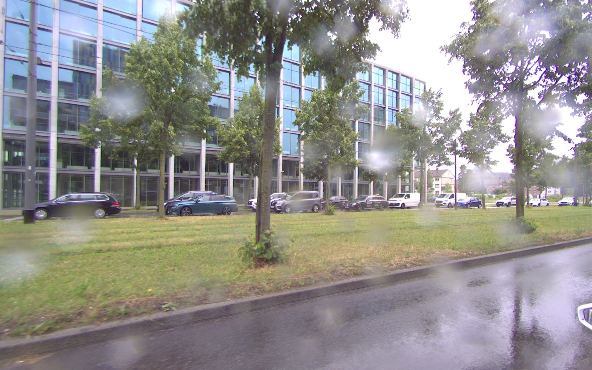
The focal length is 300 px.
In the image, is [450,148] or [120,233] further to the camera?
[450,148]

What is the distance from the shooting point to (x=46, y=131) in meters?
30.6

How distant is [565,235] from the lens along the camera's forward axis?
9807mm

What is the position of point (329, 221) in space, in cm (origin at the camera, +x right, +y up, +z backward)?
(141, -152, -1388)

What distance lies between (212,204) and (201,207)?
743 millimetres

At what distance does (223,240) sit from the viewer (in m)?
8.48

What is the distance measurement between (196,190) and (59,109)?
53.9 feet

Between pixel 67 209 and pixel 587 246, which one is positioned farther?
pixel 67 209

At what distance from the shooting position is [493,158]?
31.7 meters

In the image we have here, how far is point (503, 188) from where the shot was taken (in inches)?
2239

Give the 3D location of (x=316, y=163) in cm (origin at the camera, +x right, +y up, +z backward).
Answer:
(211, 262, -3447)

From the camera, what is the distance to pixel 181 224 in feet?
41.2

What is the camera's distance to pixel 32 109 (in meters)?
12.2

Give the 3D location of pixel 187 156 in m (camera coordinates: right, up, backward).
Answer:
(-17.94, 4.84, -49.09)

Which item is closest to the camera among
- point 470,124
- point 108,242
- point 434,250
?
point 434,250

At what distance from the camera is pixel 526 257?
24.3 ft

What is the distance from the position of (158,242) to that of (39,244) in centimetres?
285

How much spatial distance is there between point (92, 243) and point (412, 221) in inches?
498

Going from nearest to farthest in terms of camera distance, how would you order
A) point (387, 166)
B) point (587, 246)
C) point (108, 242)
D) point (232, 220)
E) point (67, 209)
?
1. point (108, 242)
2. point (587, 246)
3. point (232, 220)
4. point (67, 209)
5. point (387, 166)

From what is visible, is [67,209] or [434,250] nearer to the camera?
[434,250]

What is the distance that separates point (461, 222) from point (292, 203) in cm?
1297

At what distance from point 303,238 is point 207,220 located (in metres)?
7.21

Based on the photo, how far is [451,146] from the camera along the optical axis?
107 feet
